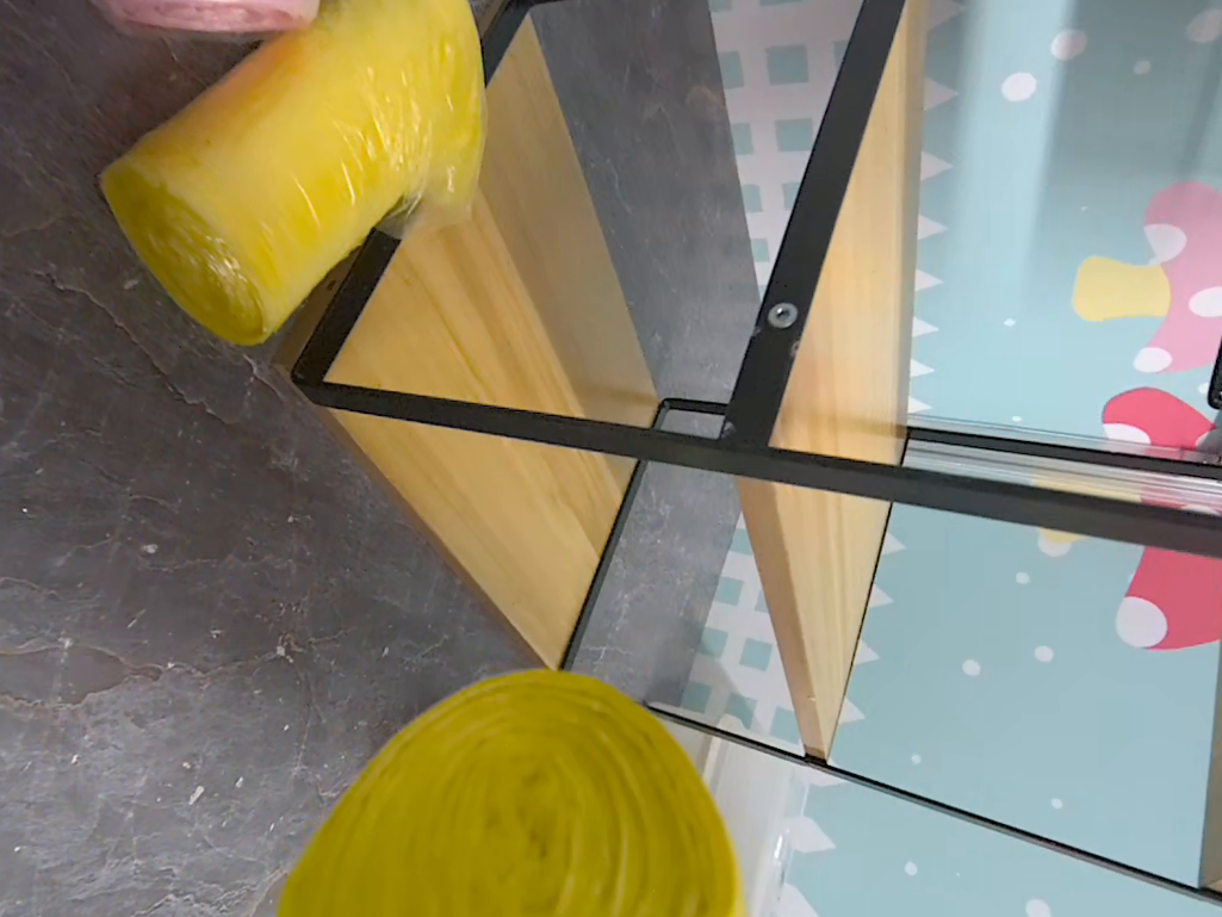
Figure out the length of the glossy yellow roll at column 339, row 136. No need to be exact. 13 centimeters
